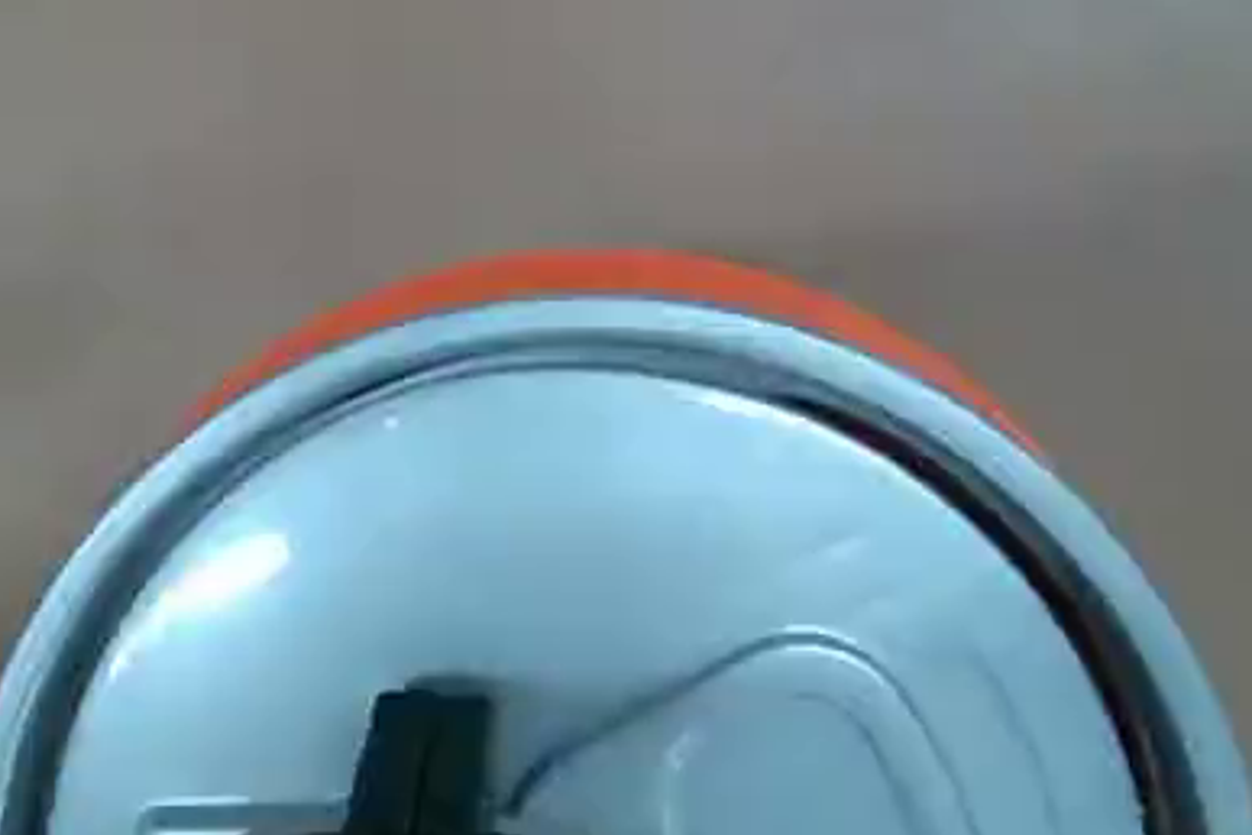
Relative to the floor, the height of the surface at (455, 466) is twenty-one centimetres.
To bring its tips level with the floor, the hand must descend twenty-one centimetres.
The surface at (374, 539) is twenty-one centimetres above the floor.
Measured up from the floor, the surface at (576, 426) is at twenty-one centimetres.
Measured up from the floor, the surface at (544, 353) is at twenty centimetres.
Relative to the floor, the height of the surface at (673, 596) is twenty-one centimetres.
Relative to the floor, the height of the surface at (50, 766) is twenty-one centimetres.
